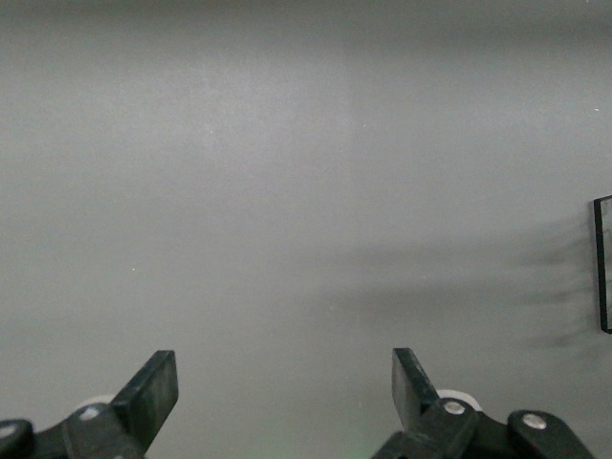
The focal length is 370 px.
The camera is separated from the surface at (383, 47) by 53 cm.
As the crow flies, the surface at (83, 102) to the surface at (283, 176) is 32 cm.
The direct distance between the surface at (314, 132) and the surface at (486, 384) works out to 51 cm.
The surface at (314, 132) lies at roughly 55 cm from the camera.
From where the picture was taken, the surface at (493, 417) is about 63 cm away.
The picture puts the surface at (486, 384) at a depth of 62 cm.
